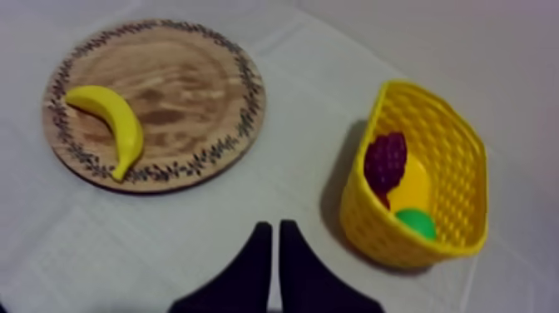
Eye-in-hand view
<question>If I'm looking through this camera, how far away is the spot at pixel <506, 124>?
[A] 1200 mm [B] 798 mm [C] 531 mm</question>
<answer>C</answer>
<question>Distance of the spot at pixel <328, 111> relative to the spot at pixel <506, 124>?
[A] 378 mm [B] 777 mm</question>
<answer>A</answer>
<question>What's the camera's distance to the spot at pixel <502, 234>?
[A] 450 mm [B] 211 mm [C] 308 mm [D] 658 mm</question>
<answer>A</answer>
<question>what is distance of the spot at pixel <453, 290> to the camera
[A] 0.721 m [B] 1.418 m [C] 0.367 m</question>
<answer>C</answer>
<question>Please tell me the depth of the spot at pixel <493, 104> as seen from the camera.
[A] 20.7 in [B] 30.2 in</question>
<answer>A</answer>
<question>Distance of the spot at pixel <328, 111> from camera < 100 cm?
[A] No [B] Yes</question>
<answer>B</answer>
